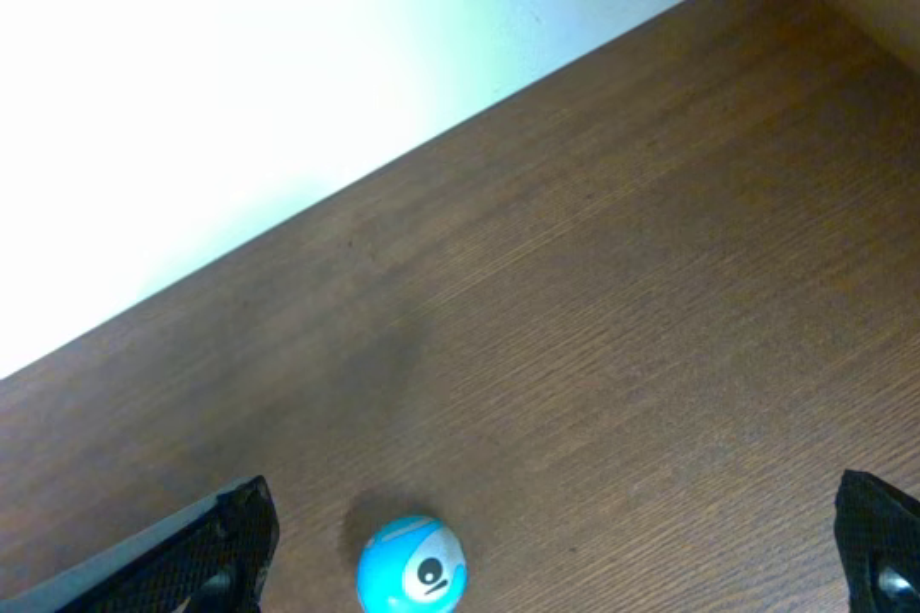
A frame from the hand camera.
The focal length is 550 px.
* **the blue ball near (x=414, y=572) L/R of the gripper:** Left
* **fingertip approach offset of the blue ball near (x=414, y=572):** 126 mm
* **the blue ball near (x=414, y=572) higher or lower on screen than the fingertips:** Lower
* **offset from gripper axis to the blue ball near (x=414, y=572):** 65 mm to the left, 170 mm down
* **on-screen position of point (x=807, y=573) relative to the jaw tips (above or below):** Below
